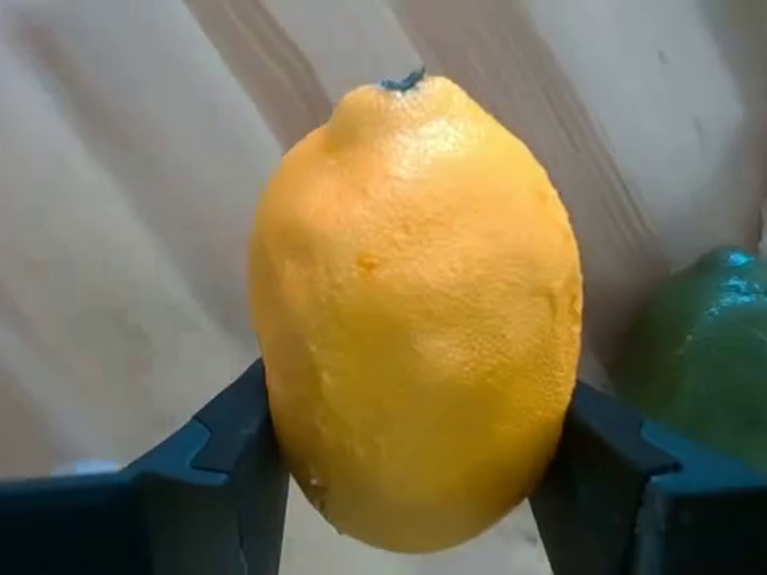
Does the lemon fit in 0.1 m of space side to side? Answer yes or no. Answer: yes
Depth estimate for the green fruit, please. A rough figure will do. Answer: Approximately 0.13 m.
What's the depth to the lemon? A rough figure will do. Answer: About 0.07 m from the camera.
